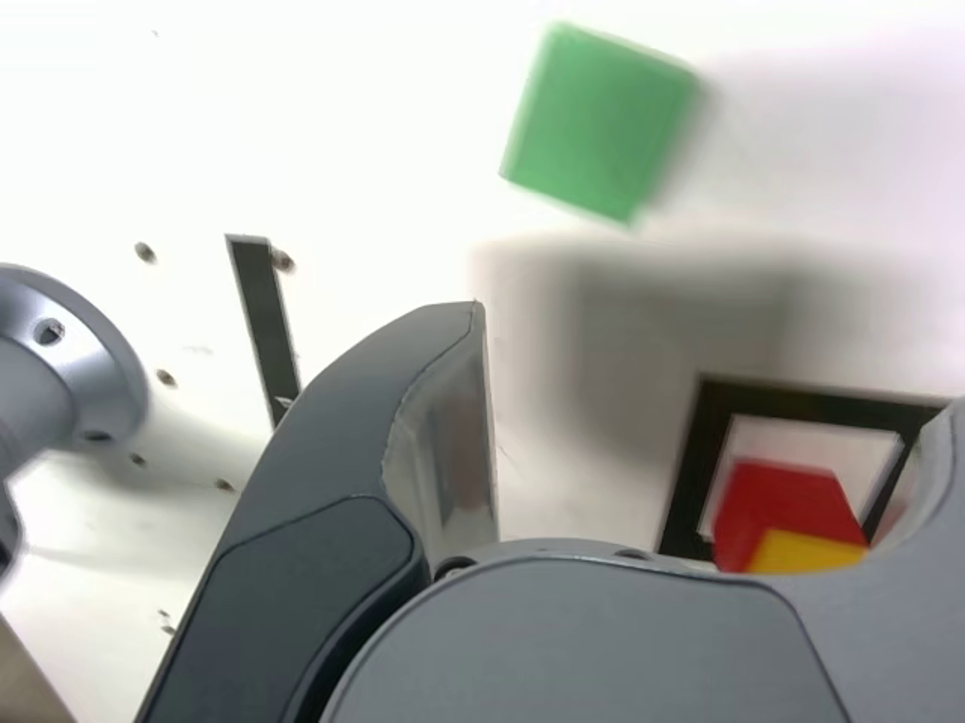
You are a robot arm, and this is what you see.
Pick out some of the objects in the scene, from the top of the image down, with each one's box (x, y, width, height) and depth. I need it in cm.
1. green block: [501, 24, 197, 199], 15.4 cm
2. black strip: [226, 235, 74, 191], 24.1 cm
3. black square frame: [657, 377, 291, 185], 23.3 cm
4. black strip: [657, 383, 74, 179], 24.0 cm
5. black strip: [862, 437, 55, 105], 24.7 cm
6. red block: [713, 459, 154, 113], 22.7 cm
7. yellow block: [746, 529, 121, 45], 21.4 cm

